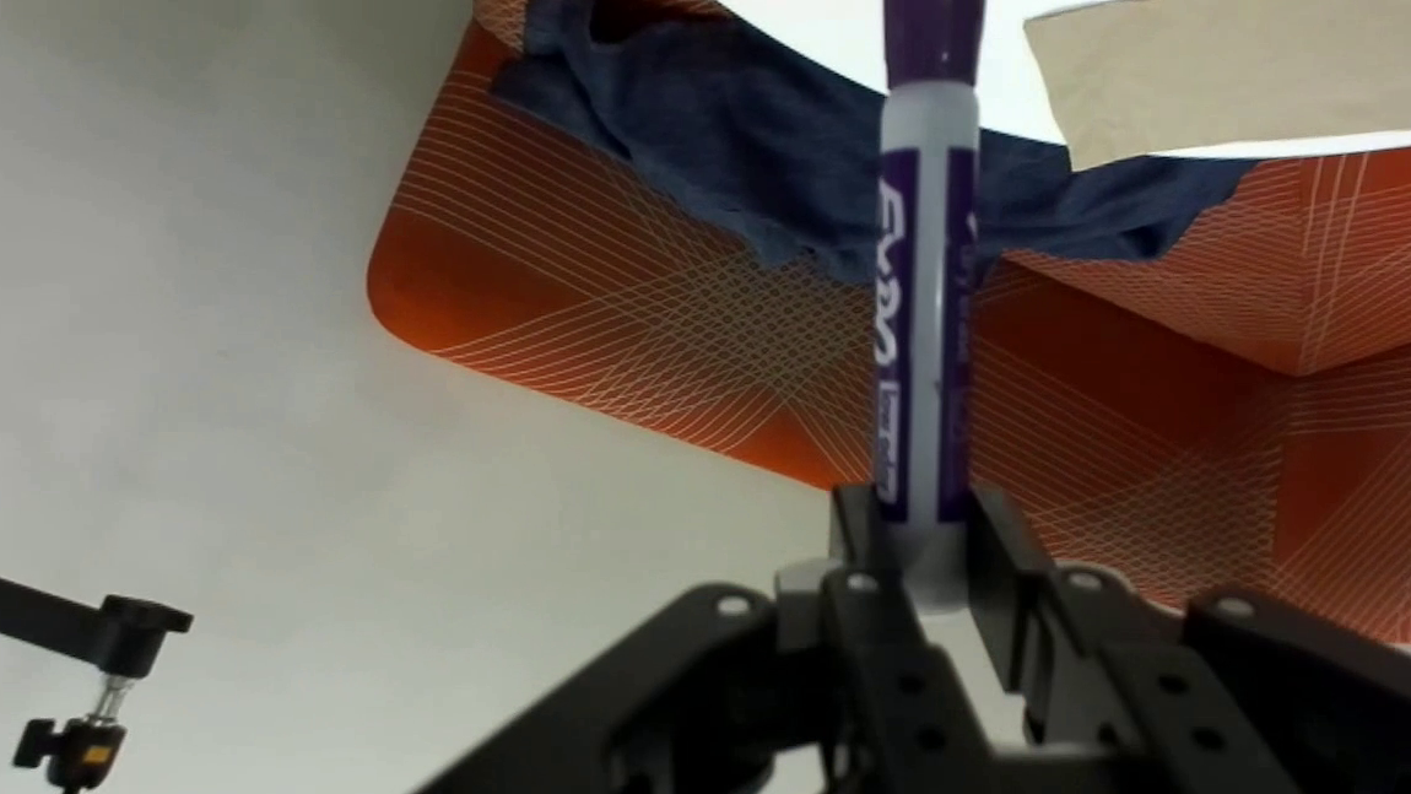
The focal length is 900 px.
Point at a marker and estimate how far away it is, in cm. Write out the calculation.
Position in the image: (926, 331)
Endpoints: (875, 272), (971, 275)
Apparent size = √((971 − 875)² + (275 − 272)²) = 96 px
True size ≈ 1.7 cm
Distance from the camera = focal length × true size / apparent size = 900 × 1.7 / 96 = 15.9 cm
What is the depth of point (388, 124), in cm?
108.4
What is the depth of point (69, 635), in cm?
50.4
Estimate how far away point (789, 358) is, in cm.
110.0
